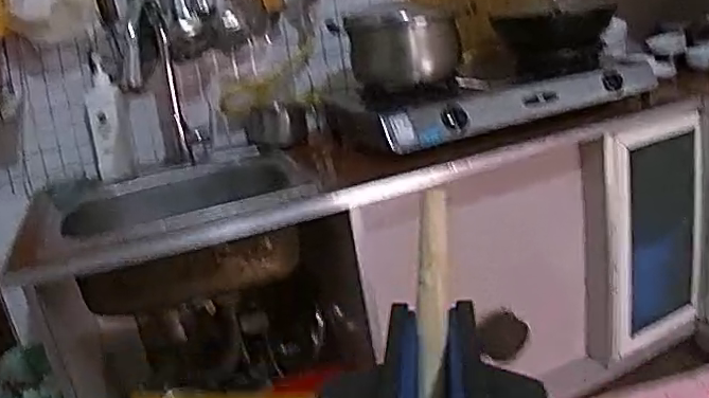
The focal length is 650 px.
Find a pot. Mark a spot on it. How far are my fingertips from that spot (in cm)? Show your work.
Where the fingertips would meet: at (432, 329), depth ≈ 12.9 cm
Pot: at (404, 44), depth ≈ 130.9 cm
Forward = object depth − fingertip depth = 130.9 − 12.9 = 118.0 cm
Right of the fingertips ≈ -4.8 cm
Down from the fingertips ≈ -24.8 cm
Straight-line distance = √(forward² + right² + down²) = √(118.0² + (-4.8)² + (-24.8)²) = 120.7 cm
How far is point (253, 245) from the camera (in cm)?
111.9
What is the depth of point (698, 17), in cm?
205.3
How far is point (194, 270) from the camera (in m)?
1.072
